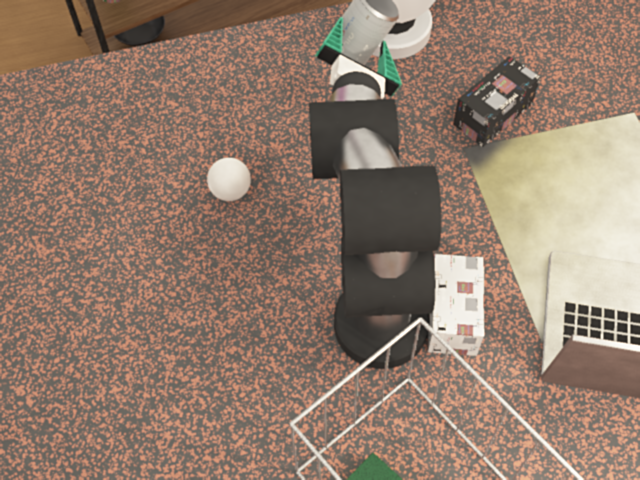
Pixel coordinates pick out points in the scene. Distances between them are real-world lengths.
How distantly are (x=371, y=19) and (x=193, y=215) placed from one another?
41.4 centimetres

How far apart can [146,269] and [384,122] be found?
0.454 meters

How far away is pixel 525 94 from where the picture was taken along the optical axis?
1450 mm

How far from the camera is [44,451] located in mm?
1215

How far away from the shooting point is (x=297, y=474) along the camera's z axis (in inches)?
46.87

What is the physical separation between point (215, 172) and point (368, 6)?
1.136ft

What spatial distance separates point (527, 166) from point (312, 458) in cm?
59.9

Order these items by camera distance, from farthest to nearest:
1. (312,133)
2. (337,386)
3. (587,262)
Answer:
(587,262) → (312,133) → (337,386)

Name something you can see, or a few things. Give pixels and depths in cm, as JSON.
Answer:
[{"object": "box", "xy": [458, 304], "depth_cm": 124.2}]

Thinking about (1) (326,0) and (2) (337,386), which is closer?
(2) (337,386)

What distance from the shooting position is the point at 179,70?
5.121 feet

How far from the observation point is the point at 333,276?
1348mm

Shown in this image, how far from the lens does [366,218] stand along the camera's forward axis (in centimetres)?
103.9

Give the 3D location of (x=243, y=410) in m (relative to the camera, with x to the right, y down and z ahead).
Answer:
(-0.108, 0.241, 1.242)

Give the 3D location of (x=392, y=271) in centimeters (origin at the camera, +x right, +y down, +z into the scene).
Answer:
(9.1, 4.0, 110.6)

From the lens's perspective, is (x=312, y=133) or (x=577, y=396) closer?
(x=312, y=133)

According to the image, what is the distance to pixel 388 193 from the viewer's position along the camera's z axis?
3.416ft

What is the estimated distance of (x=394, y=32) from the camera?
1547 millimetres
